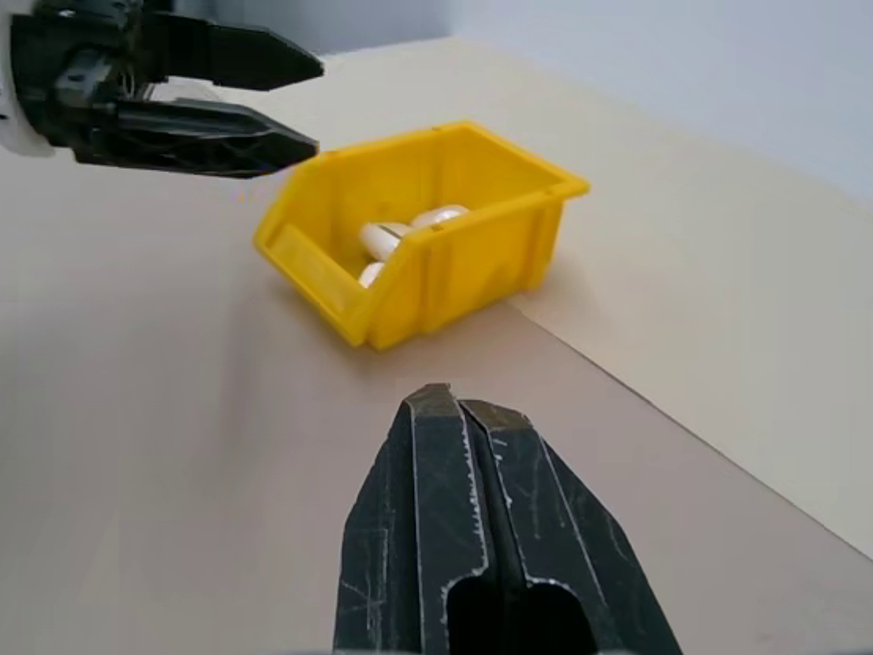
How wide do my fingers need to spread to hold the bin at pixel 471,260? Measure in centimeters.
11.7
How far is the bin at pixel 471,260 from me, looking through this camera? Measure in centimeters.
34.6
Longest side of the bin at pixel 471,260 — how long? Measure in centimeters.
17.1
